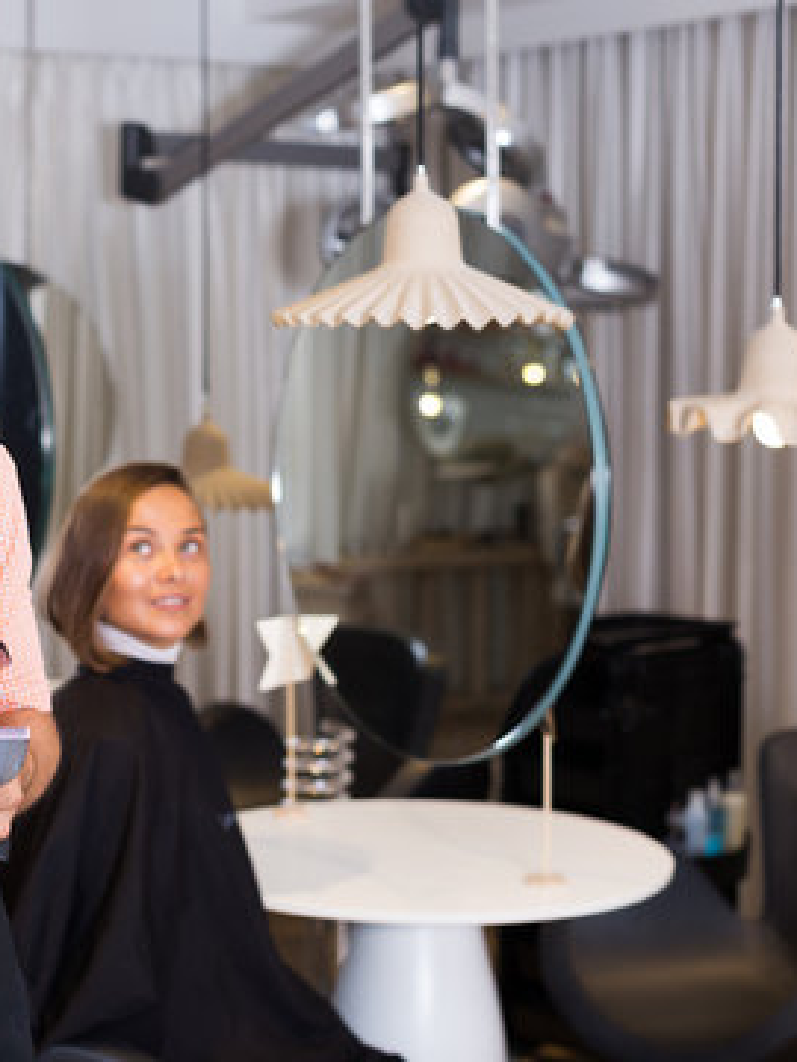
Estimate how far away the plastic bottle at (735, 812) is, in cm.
430.9
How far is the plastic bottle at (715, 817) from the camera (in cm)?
428.9
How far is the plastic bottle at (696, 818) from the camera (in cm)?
424.6
